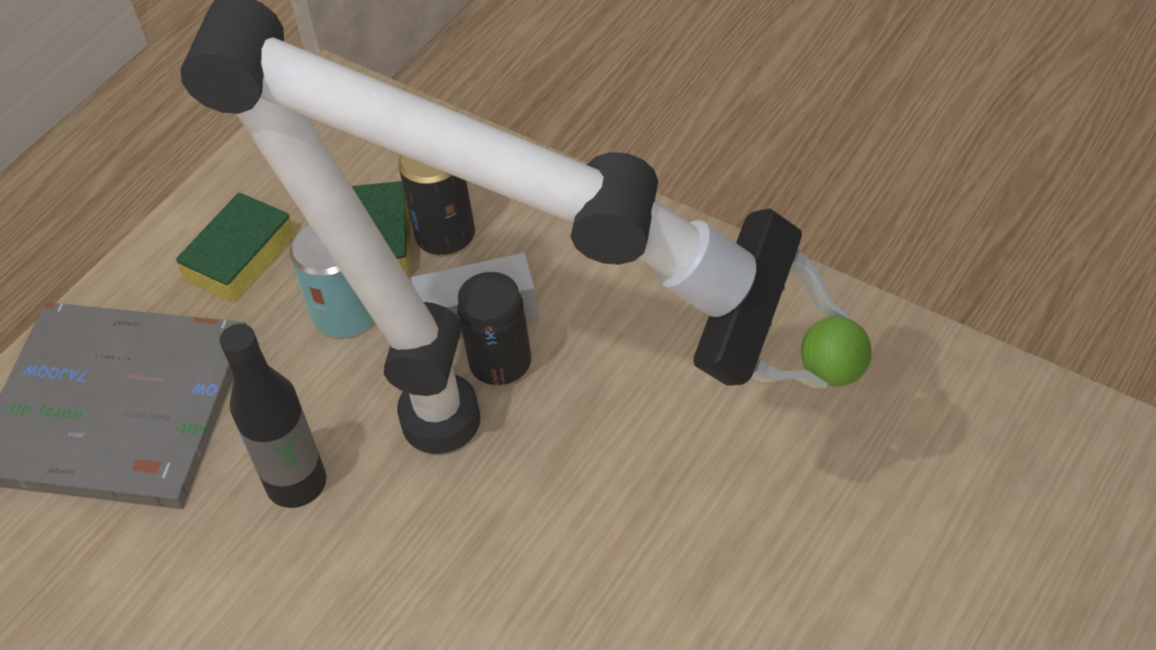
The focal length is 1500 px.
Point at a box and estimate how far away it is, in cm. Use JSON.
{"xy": [112, 404], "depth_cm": 149.7}
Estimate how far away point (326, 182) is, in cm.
119.9
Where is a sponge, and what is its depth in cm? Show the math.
Location: (235, 247)
Endpoints: (200, 286), (271, 206)
Apparent size = √((271 − 200)² + (286 − 206)²) = 107 px
Actual size ≈ 11.6 cm
Depth = focal length × actual size / apparent size = 1500 × 11.6 / 107 = 162.6 cm
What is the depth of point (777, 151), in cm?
279.3
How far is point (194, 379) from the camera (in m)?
1.51
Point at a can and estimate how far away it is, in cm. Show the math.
Location: (437, 207)
Endpoints: (408, 208), (468, 194)
Apparent size = √((468 − 408)² + (208 − 194)²) = 62 px
Actual size ≈ 6.4 cm
Depth = focal length × actual size / apparent size = 1500 × 6.4 / 62 = 154.8 cm
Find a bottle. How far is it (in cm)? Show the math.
Location: (272, 423)
Endpoints: (238, 428), (298, 402)
Apparent size = √((298 − 238)² + (428 − 402)²) = 65 px
Actual size ≈ 5.7 cm
Depth = focal length × actual size / apparent size = 1500 × 5.7 / 65 = 131.5 cm
